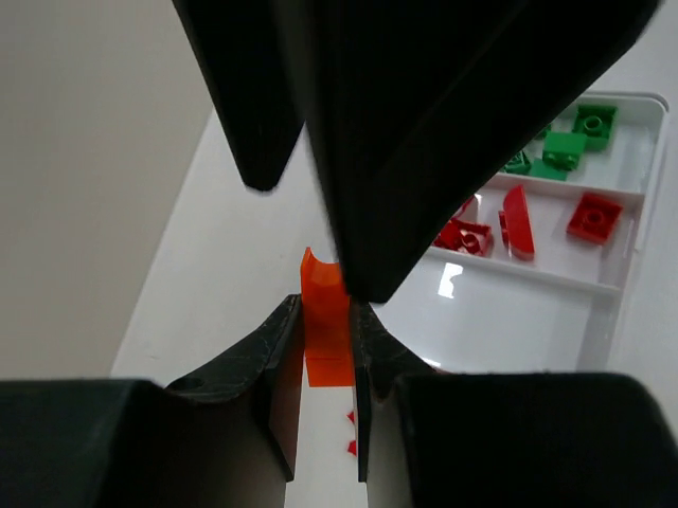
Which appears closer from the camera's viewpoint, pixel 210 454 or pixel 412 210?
pixel 210 454

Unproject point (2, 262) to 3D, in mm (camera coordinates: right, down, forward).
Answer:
(-338, 3, 408)

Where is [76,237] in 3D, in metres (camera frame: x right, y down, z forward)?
(-0.302, -0.025, 0.467)

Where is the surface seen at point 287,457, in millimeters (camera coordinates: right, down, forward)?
(-12, 44, 91)

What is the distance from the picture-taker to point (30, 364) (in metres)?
0.455

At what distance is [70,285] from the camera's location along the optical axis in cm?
47.4

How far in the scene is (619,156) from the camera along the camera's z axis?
0.367 metres

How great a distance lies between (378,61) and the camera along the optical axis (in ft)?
0.225

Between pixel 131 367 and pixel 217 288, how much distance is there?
0.529ft

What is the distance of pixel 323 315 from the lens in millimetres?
138

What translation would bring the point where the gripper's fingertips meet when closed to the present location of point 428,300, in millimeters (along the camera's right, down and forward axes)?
(90, 23, 255)

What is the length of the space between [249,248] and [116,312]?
20.1 centimetres

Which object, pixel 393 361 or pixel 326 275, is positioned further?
pixel 326 275

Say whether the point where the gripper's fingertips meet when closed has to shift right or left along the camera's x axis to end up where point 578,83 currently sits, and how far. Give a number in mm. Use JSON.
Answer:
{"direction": "right", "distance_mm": 52}

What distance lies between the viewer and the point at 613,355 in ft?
1.097

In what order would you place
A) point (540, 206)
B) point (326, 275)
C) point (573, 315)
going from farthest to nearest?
point (540, 206), point (573, 315), point (326, 275)

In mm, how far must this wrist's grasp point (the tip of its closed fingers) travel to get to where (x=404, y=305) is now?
273

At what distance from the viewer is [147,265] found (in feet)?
1.850

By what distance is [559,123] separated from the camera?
38.6cm

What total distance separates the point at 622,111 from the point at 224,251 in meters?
0.445

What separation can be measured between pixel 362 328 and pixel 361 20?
0.071m

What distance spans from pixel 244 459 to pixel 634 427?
5.1cm

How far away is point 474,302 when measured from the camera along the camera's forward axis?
38.7 centimetres

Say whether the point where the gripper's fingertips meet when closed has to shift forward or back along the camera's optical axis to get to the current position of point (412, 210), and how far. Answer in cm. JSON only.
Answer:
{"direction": "back", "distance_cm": 5.6}

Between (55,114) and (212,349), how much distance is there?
0.301 meters

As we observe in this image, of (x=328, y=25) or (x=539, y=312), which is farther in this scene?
(x=539, y=312)

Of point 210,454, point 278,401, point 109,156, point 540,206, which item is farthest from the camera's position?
point 109,156
